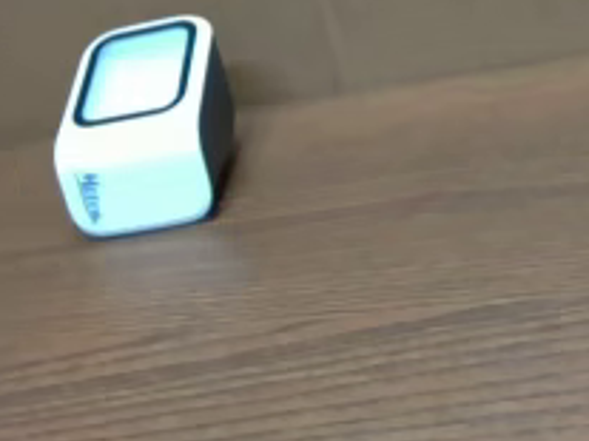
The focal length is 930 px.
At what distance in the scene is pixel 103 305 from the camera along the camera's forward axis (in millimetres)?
499

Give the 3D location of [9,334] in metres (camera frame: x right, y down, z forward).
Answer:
(-0.146, 0.057, 0.501)

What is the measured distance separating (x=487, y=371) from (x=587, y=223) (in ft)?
0.35

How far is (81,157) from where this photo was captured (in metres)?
0.54

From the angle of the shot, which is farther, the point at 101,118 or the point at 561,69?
the point at 561,69

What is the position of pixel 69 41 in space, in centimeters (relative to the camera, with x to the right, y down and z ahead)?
(-16.7, -13.5, 69.4)

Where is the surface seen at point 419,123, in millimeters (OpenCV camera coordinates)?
(80, -62, 578)

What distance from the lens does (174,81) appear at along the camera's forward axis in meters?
0.55

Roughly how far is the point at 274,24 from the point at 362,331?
0.968 ft

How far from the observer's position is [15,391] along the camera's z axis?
457 millimetres

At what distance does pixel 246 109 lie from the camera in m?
0.68

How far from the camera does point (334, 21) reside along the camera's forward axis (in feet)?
2.06

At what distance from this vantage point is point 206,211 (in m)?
0.54

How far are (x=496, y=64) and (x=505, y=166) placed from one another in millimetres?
137

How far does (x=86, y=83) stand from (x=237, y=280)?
0.17m

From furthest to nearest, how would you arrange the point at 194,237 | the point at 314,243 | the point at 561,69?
the point at 561,69 > the point at 194,237 > the point at 314,243

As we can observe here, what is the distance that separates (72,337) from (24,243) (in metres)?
0.13

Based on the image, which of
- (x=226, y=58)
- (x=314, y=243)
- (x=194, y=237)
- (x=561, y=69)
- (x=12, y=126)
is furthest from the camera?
(x=12, y=126)

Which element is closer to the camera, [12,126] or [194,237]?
[194,237]

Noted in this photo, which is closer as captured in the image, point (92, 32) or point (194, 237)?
point (194, 237)

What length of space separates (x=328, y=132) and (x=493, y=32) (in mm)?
130

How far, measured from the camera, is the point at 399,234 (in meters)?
0.48

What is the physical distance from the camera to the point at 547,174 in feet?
1.59
